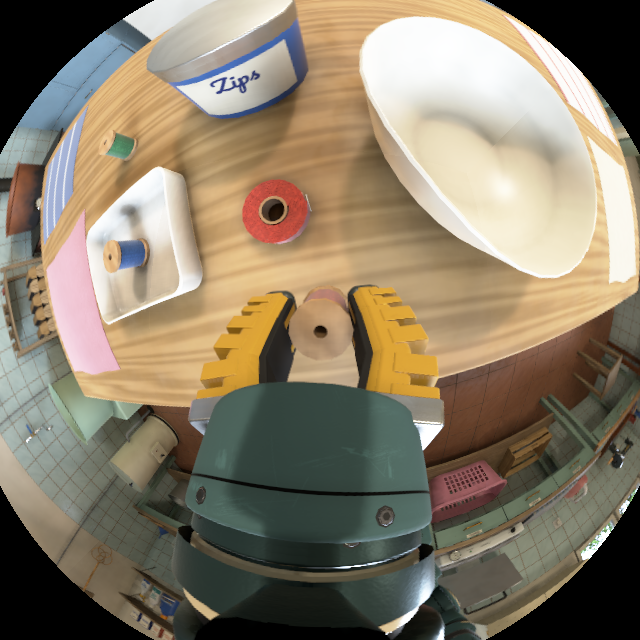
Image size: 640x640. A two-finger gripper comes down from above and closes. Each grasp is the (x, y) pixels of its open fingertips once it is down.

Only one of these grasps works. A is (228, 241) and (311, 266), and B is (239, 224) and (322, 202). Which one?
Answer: B

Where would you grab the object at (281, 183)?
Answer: [[254, 251], [303, 176]]

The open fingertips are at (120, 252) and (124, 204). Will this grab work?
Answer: No

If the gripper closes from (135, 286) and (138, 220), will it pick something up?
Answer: Yes

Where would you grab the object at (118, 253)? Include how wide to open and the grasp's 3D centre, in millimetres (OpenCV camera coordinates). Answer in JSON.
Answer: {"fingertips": [[132, 228], [133, 278]], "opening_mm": 53, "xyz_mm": [-193, -68, 157]}

